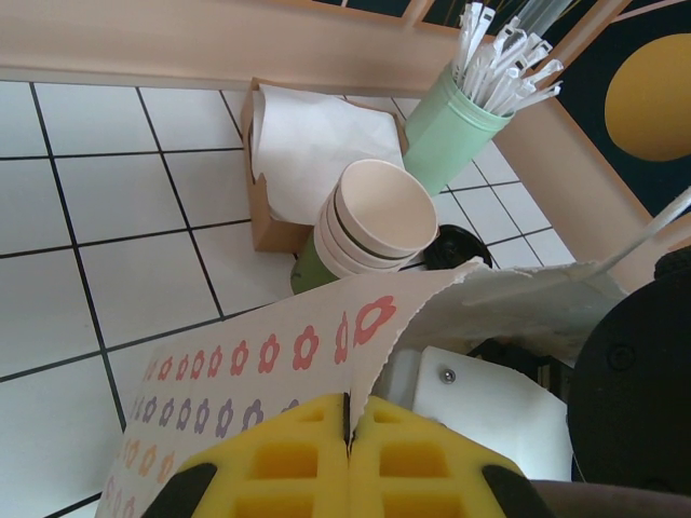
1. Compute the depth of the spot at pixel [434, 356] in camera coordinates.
~162 millimetres
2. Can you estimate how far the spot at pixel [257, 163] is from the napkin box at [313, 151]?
~75 millimetres
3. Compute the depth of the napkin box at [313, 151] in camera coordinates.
~499 millimetres
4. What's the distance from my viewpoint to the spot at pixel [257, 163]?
~456 millimetres
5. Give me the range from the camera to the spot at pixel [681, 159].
~628 millimetres
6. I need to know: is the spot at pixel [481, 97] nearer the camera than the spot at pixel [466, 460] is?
No
